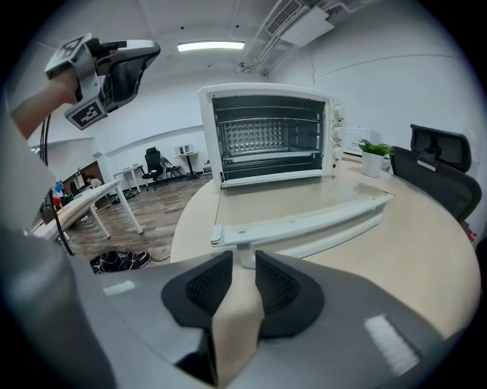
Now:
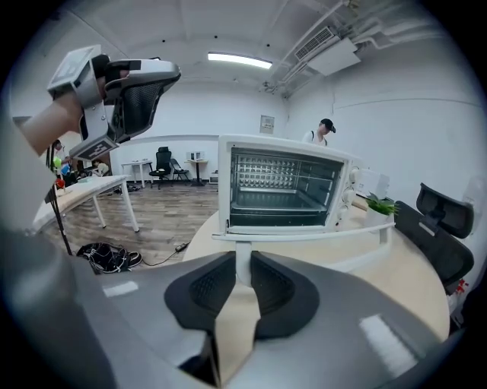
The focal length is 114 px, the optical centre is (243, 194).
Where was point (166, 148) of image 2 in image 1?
[153, 148]
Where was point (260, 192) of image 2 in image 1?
[252, 153]
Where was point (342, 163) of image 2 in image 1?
[323, 102]
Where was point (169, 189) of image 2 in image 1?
[165, 188]
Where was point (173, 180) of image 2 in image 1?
[167, 179]
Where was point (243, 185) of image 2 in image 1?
[233, 150]
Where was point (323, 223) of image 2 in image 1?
[320, 167]
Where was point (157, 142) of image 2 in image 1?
[144, 145]
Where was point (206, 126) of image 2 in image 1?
[189, 118]
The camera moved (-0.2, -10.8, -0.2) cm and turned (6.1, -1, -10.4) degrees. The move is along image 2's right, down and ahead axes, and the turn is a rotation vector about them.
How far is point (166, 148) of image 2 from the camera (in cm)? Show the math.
Same point in image 1: (153, 148)
Lens distortion: too large to triangulate
Estimated depth ~ 295.4 cm
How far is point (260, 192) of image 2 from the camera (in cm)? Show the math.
Same point in image 1: (252, 153)
Lens distortion: small
Corrected for the turn = (252, 153) rotated by (-6.1, 1, 10.4) degrees = (260, 168)
Parallax in y = 168 - 192 = -24 px
Pixels from centre = 168 - 194 = -26 px
Depth = (focal length * move down - pixels from centre * move ahead) / parallax = (114 * (-10.8) - (-26) * (-0.2)) / (-24) = (-1231.2 - 5.2) / (-24) = -1236.4 / (-24) = 51.5 cm
